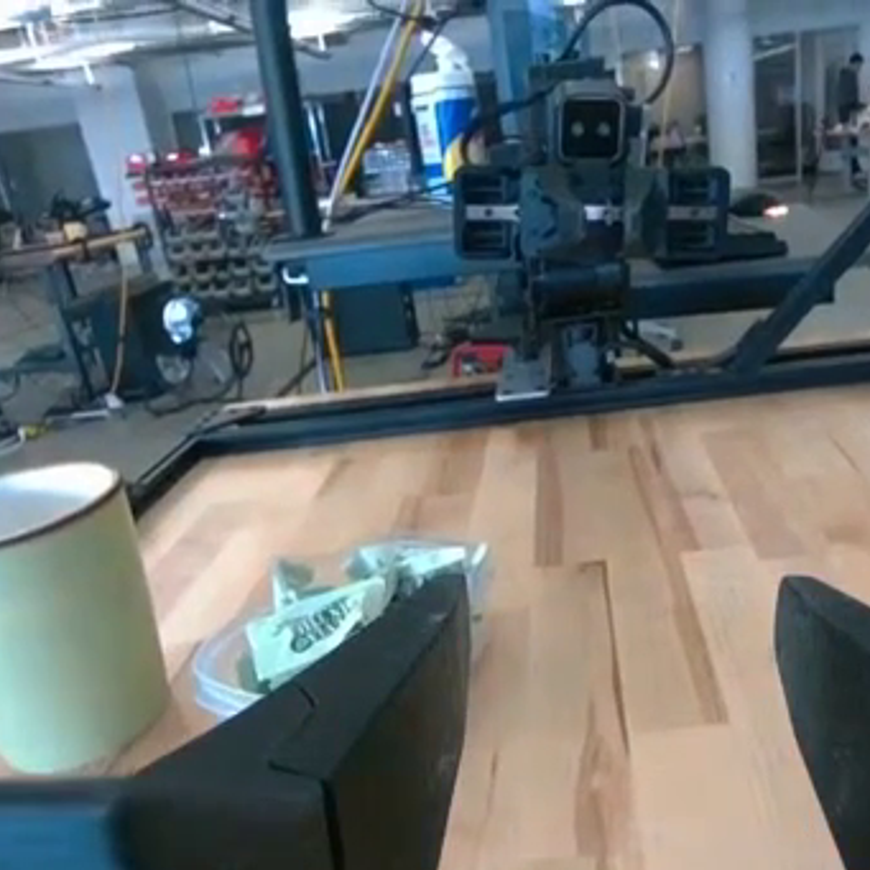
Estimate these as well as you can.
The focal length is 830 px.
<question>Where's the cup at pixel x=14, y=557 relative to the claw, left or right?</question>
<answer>Left.</answer>
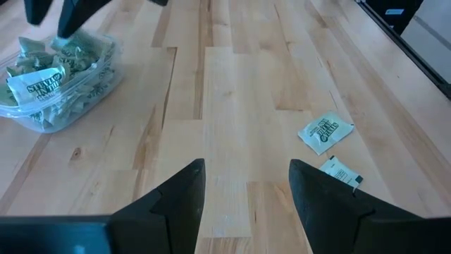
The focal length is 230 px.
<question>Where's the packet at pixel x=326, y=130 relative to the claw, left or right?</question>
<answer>Right.</answer>
